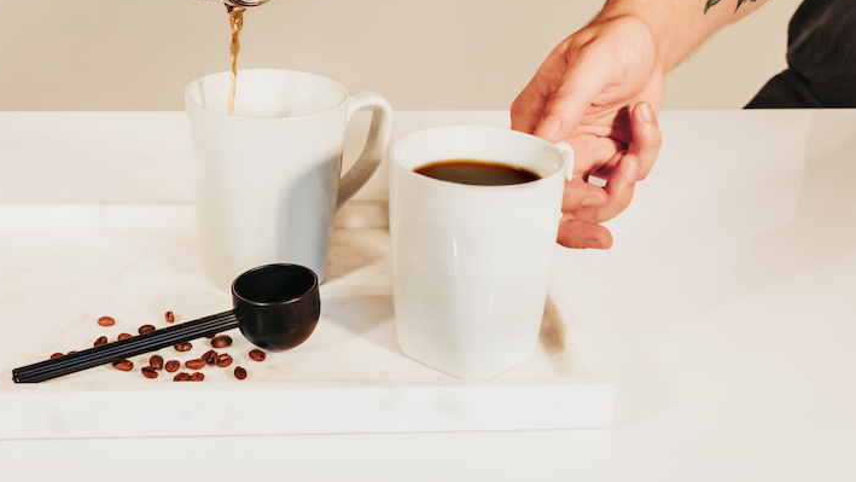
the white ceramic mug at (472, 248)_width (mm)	77
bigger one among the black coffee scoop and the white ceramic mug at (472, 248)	black coffee scoop
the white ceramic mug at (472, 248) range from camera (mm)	685
